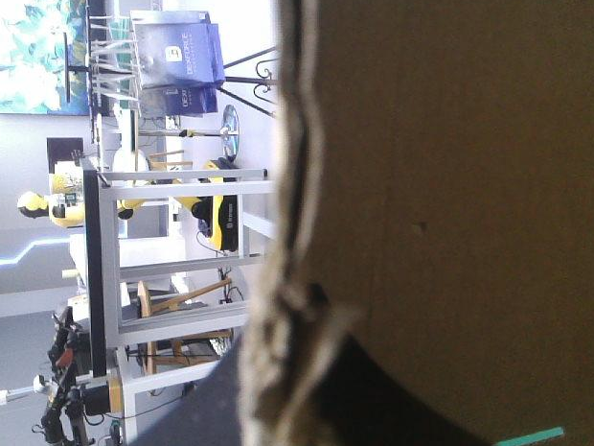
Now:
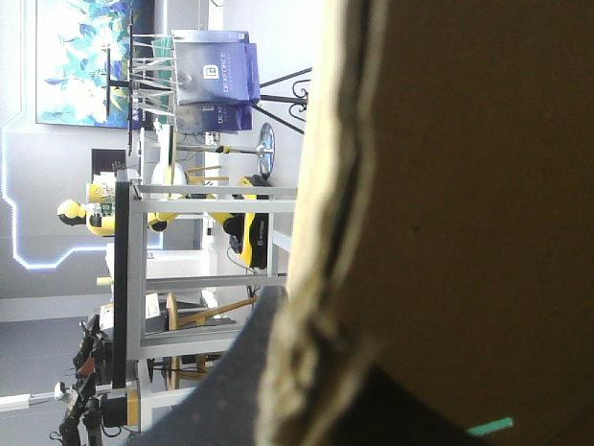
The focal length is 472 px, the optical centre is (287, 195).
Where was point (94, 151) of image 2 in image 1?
[49, 140]
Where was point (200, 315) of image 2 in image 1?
[173, 300]
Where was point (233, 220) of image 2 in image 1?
[201, 203]
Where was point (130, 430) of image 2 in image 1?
[114, 416]
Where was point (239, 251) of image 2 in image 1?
[209, 235]
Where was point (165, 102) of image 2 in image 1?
[125, 86]
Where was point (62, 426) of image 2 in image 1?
[44, 418]
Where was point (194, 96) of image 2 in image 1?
[156, 79]
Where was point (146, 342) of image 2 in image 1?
[123, 330]
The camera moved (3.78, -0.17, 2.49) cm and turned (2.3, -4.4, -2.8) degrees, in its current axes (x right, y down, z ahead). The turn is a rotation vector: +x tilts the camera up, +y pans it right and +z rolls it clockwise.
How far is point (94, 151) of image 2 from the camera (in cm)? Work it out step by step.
Same point in image 1: (49, 140)
Lens distortion: small
Without the rotation = (49, 140) rotated by (-2.3, 4.4, 2.8) degrees = (96, 150)
Parallax in x = 96 - 94 = 2 px, too small to triangulate
Depth ≈ 610.9 cm
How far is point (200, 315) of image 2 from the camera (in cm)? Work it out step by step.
Same point in image 1: (173, 300)
Lens distortion: small
Without the rotation = (173, 300) rotated by (-2.3, 4.4, 2.8) degrees = (204, 313)
Parallax in x = 204 - 200 = 4 px, too small to triangulate
Depth ≈ 525.4 cm
